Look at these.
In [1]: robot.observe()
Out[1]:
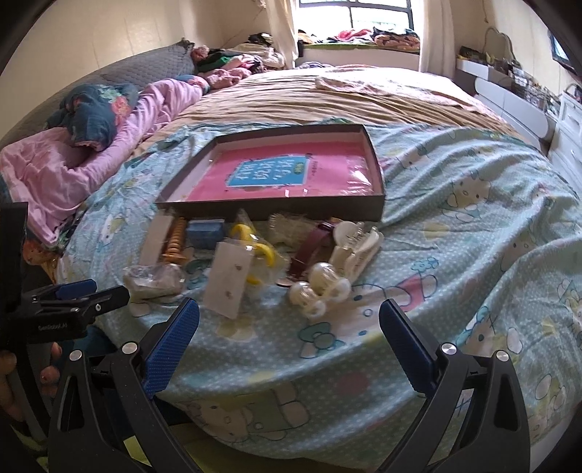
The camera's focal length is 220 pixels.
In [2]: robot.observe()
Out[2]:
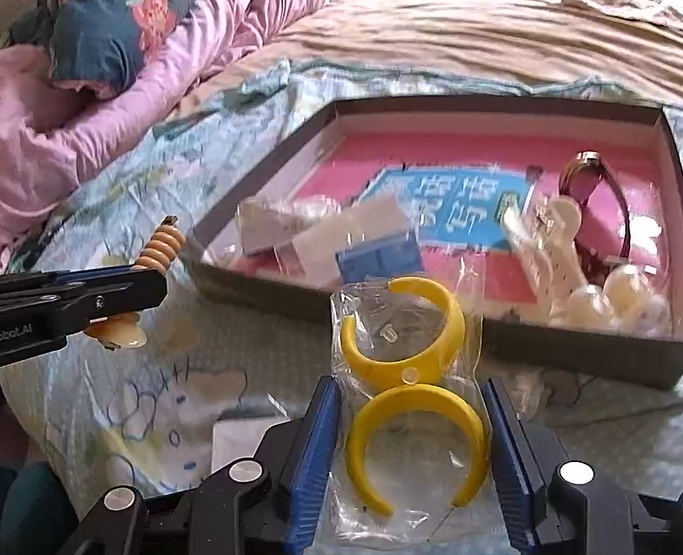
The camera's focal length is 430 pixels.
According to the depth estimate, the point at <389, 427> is 10.6 centimetres from the camera.
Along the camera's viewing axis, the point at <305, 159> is 37.8 centimetres out.
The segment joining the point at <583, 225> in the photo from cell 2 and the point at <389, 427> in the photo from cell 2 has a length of 19.7 centimetres.
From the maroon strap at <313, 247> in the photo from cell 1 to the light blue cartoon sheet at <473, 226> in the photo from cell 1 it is 20.7 centimetres.
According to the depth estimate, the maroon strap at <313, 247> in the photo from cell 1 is 19.3 centimetres from the camera.
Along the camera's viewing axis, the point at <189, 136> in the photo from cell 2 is 57.3 centimetres out.
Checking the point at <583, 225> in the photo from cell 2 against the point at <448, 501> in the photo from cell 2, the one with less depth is the point at <448, 501> in the photo from cell 2.
